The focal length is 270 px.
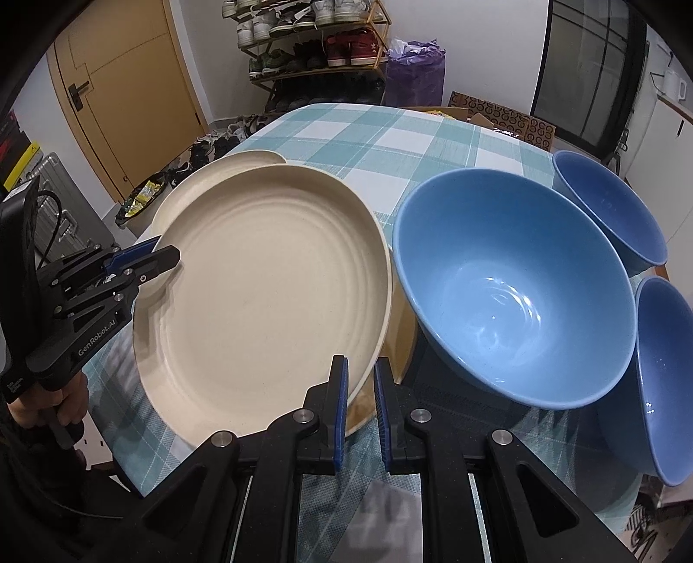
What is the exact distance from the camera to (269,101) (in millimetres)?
1068

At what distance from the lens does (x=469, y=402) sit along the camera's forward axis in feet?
0.55

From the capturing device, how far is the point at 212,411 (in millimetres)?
142

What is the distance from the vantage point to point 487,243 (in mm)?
201

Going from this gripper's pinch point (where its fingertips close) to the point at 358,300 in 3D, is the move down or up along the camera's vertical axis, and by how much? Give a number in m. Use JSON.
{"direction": "up", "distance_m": 0.036}

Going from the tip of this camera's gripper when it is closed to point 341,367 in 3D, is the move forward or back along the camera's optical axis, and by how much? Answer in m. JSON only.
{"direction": "back", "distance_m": 0.019}

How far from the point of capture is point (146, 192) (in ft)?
2.26

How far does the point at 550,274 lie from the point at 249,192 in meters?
0.26

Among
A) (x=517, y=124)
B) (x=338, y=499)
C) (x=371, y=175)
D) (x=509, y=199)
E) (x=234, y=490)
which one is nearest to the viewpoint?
(x=234, y=490)

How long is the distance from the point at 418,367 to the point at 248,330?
0.396 feet

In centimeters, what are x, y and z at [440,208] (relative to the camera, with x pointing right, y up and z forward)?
(5.7, 6.4, 17.2)

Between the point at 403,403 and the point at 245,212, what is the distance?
0.18 metres

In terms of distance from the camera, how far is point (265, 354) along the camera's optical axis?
0.15 m

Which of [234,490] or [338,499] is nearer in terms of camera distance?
[234,490]

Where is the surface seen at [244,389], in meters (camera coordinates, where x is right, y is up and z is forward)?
(-0.071, -0.056, 0.148)

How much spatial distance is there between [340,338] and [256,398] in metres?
0.06

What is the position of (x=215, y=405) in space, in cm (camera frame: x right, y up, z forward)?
(-9.2, -6.8, 14.4)

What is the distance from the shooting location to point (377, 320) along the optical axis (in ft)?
0.45

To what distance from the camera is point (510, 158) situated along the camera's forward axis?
33.1 centimetres

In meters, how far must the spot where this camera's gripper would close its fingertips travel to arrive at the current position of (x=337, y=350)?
0.02

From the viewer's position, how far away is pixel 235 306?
0.555 feet

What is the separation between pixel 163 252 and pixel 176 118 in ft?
6.73

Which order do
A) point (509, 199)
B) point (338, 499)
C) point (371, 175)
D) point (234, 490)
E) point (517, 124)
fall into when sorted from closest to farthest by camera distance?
point (234, 490) → point (338, 499) → point (509, 199) → point (371, 175) → point (517, 124)

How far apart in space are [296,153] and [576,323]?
406 mm

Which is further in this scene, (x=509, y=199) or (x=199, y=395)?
(x=509, y=199)

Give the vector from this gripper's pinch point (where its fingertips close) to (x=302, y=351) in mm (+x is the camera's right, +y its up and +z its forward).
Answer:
(-34, 6, 22)

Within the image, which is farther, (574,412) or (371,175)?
(371,175)
